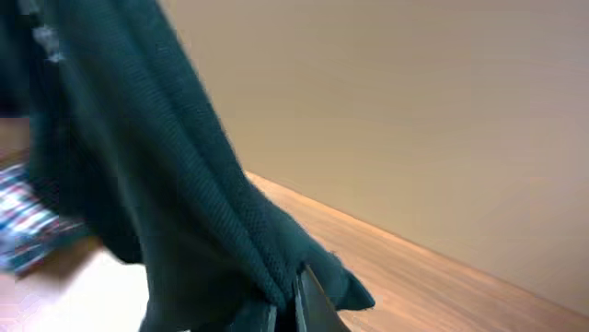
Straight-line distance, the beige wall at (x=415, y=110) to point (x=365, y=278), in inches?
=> about 12.8 in
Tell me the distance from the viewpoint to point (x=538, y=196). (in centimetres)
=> about 46.9 cm
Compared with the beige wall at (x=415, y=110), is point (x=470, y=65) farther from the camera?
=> nope
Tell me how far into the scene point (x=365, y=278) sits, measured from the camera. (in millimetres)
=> about 573 mm
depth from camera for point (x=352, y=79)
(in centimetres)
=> about 51.9 cm
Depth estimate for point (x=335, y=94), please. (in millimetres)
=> about 551 mm
